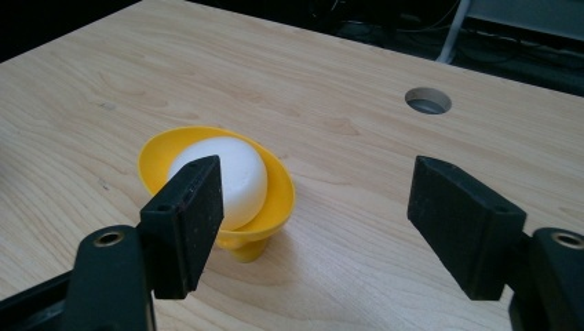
**Please report the distance between the lens and the spot at (68, 259).**
22.7 cm.

**What's the distance from my viewpoint to the spot at (430, 31)?**
176.0 cm.

**Find the distance between the spot at (573, 221) and the spot at (68, 259).**
39.0 cm.

**Which one is closer up, the spot at (87, 162) or the spot at (47, 237)?**
The spot at (47, 237).

**Find out if the spot at (148, 79) is farther than 70 cm from the camera
Write 1 for yes and 0 for no.**
0

**How much more distant than the spot at (573, 221) is the spot at (53, 71)?**
18.0 cm.

**Kindly provide the distance between the spot at (148, 79) and the spot at (47, 237).**
22.5 cm.

